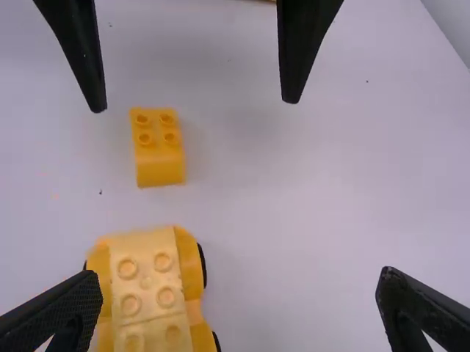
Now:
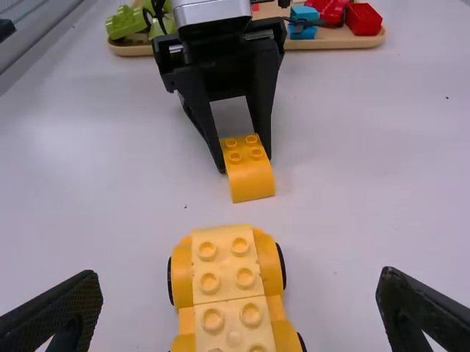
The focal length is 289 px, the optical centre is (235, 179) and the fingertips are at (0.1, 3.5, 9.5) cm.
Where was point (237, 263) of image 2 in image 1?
[159, 281]
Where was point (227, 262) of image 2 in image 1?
[148, 279]
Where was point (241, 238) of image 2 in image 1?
[163, 253]
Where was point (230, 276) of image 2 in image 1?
[152, 295]
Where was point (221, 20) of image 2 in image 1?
out of view
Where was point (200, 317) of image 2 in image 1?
[120, 343]
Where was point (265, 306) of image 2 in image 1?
[186, 323]
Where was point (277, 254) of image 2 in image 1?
[199, 256]
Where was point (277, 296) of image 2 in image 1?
[197, 300]
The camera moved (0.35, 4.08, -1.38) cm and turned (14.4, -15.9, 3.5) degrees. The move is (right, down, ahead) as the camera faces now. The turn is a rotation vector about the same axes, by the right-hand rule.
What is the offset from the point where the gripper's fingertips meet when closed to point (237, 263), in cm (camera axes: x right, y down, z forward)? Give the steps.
In image 1: (159, 281)
Lens distortion: small
Corrected for the turn = (159, 281) rotated by (-14.4, 15.9, -3.5) degrees = (246, 370)
Disparity in y = 370 - 263 = 107 px
Pixels from centre = 370 - 179 = 191 px
Depth = (focal length * move down - pixels from centre * move ahead) / disparity = (289 * 4.08 - 191 * (-1.38)) / 107 = (1179.12 - (-263.58)) / 107 = 1442.7 / 107 = 13.5 cm
Right of the camera = (x - centre x) * depth / focal length = (237 - 235) * 13.5 / 289 = 0.1 cm
Down from the camera = (y - centre y) * depth / focal length = (263 - 179) * 13.5 / 289 = 3.9 cm
From the fingertips = (right, down, depth) - fingertips = (0.1, 3.9, 13.5) - (0.1, 3.5, 9.5) = (0.0, 0.4, 4.0) cm
If I closed now, would that point be between the fingertips? no
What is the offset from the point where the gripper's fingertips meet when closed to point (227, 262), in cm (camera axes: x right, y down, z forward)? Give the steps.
In image 1: (148, 279)
Lens distortion: small
Corrected for the turn = (148, 279) rotated by (-14.4, 15.9, -3.5) degrees = (234, 367)
Disparity in y = 367 - 262 = 105 px
Pixels from centre = 367 - 179 = 188 px
Depth = (focal length * move down - pixels from centre * move ahead) / disparity = (289 * 4.08 - 188 * (-1.38)) / 105 = (1179.12 - (-259.44)) / 105 = 1438.56 / 105 = 13.7 cm
Right of the camera = (x - centre x) * depth / focal length = (227 - 235) * 13.7 / 289 = -0.4 cm
Down from the camera = (y - centre y) * depth / focal length = (262 - 179) * 13.7 / 289 = 3.9 cm
From the fingertips = (right, down, depth) - fingertips = (-0.4, 3.9, 13.7) - (0.1, 3.5, 9.5) = (-0.5, 0.4, 4.2) cm
If I closed now, would that point be between the fingertips? no
